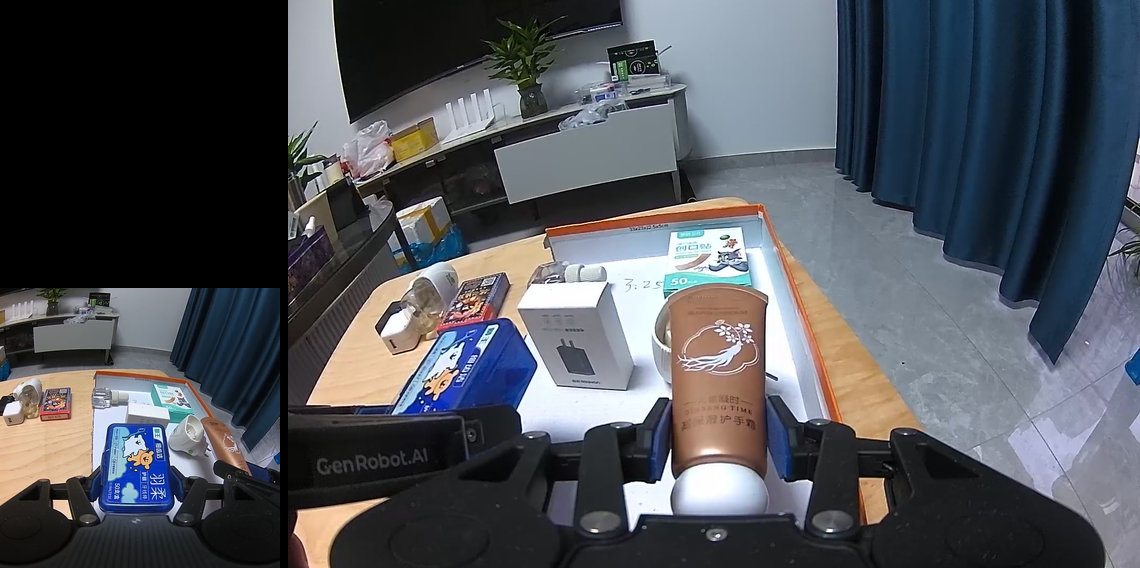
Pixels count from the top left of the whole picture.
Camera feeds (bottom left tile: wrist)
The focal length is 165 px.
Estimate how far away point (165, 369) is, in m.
1.518
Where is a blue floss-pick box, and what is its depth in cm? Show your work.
Position in the image: (137, 468)
Endpoints: (100, 468), (170, 468)
Apparent size = 170 - 100 = 70 px
True size ≈ 5.8 cm
Depth = focal length · true size / apparent size = 165 · 5.8 / 70 = 13.7 cm
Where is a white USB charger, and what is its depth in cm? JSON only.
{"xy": [13, 415], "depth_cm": 23.9}
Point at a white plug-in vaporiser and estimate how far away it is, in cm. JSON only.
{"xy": [186, 437], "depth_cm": 23.6}
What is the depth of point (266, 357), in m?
0.733
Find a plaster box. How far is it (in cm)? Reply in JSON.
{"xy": [171, 401], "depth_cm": 33.5}
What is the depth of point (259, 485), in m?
0.106
